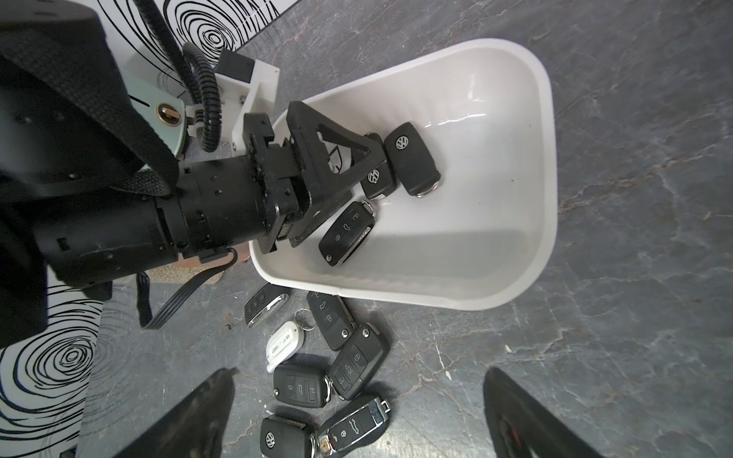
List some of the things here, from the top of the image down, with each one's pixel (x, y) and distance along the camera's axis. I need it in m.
white plastic tray: [483, 109], 0.216 m
black car key: [411, 160], 0.230 m
black car key: [270, 297], 0.290 m
black car key: [335, 321], 0.244 m
white key fob: [289, 338], 0.273 m
black car key: [361, 357], 0.223 m
black car key: [297, 385], 0.252 m
black car key: [365, 419], 0.210 m
black car key: [280, 437], 0.252 m

